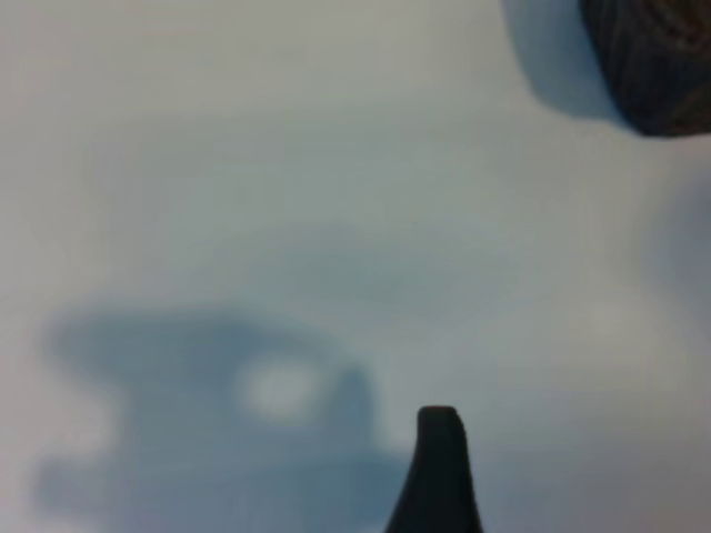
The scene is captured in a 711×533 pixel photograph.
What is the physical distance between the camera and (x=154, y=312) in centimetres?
32.0

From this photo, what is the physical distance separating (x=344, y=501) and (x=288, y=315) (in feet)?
0.33

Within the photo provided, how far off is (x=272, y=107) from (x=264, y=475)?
0.23 metres

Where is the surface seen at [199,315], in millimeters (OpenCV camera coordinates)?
(-91, 36, 320)

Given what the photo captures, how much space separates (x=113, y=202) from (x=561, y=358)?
27.5 centimetres

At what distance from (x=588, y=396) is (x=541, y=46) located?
9.63 inches

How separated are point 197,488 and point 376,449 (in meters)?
0.09

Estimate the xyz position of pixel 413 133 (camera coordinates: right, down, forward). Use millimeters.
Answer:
(33, -77, 374)

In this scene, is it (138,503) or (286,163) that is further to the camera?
(286,163)

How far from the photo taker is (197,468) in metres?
0.29

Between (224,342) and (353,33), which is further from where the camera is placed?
(353,33)

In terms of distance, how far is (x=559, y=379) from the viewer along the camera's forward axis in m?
0.31

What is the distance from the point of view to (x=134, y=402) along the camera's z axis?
299 millimetres

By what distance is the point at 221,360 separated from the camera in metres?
0.31

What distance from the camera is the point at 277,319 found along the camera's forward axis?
320 millimetres

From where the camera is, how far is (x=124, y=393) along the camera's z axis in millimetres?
301

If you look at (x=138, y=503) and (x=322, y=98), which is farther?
(x=322, y=98)

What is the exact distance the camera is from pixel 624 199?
35.9cm

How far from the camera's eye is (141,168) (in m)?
0.36

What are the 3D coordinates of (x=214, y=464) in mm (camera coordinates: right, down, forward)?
(-74, 106, 288)

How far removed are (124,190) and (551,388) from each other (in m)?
0.27
